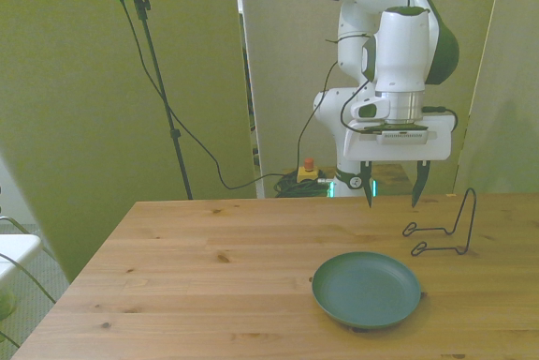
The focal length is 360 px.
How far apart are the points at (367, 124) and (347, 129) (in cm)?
3.7
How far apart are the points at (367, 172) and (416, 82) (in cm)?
18.2
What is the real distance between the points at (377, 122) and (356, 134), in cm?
4.3
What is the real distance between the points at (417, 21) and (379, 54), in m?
0.074
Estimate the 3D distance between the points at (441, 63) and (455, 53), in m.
0.032
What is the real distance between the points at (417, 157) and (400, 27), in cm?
22.1
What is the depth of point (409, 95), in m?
0.610
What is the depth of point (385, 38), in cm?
59.3
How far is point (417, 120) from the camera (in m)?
0.652
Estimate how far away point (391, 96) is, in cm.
61.6
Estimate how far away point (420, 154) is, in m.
0.674
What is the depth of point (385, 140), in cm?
67.0
